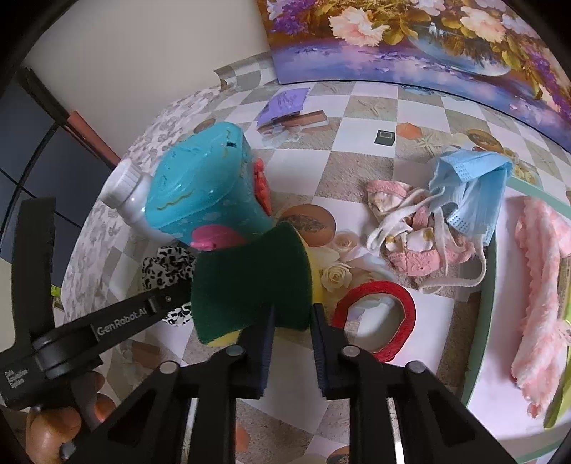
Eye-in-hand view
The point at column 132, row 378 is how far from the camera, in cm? The depth is 18 centimeters.
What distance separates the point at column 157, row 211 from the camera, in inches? Close to 5 inches.
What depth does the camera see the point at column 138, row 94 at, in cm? Roughly 51 centimeters.
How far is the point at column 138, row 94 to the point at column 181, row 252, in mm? Just about 819 millimeters.
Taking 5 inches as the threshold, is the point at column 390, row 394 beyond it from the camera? Nope
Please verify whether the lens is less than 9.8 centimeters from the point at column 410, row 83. Nope
